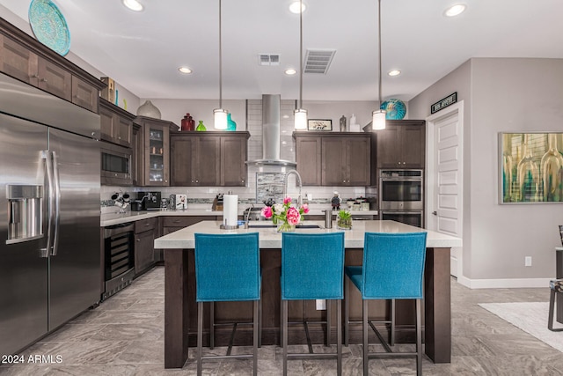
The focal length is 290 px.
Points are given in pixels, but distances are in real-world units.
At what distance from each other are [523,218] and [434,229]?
1.27 meters

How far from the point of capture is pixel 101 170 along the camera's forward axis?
373cm

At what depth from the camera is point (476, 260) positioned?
391 centimetres

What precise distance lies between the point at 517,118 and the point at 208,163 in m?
4.66

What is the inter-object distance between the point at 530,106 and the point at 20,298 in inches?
228

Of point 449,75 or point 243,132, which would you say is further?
point 243,132

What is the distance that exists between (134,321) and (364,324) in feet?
7.47

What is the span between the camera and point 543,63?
3904 millimetres

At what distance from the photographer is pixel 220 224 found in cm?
285

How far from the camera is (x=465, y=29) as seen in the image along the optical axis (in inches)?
126

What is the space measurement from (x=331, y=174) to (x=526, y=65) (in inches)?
121

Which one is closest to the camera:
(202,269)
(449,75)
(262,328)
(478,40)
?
(202,269)

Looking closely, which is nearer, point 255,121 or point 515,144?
point 515,144

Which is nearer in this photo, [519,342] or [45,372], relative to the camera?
[45,372]

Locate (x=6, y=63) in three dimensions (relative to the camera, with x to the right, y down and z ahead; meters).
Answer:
(-1.95, -0.88, 2.09)

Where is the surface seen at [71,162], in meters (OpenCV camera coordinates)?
(-1.91, -0.23, 2.69)

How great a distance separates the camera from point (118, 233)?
3.63 meters

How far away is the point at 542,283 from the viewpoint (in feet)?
12.8

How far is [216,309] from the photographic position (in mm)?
2412

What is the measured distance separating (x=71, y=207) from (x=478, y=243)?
15.5ft

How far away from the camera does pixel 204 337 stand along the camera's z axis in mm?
2383

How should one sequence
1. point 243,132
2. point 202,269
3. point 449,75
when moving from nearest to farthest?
point 202,269
point 449,75
point 243,132

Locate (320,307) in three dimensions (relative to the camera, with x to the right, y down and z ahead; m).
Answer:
(0.32, 0.99, 2.44)
